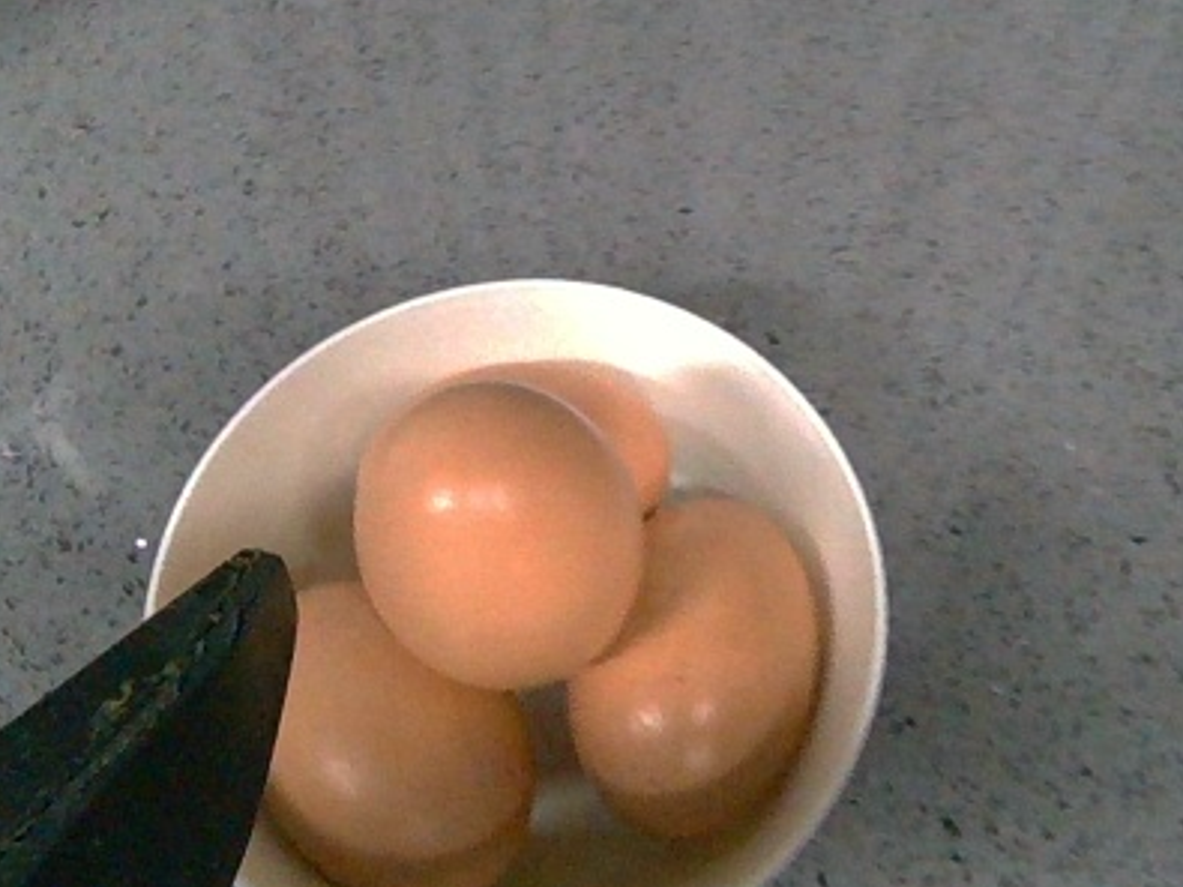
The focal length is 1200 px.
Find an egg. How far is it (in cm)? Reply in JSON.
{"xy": [693, 714], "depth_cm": 18.1}
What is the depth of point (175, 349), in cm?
26.6
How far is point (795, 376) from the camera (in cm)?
26.5
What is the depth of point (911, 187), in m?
0.299
